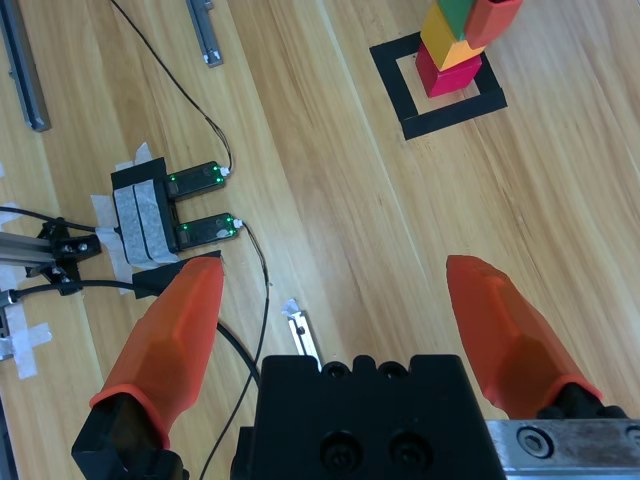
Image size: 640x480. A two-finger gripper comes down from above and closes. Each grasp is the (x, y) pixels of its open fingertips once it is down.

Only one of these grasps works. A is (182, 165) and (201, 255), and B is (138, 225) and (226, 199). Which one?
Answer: A

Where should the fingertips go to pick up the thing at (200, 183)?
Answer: [[170, 169], [192, 258]]

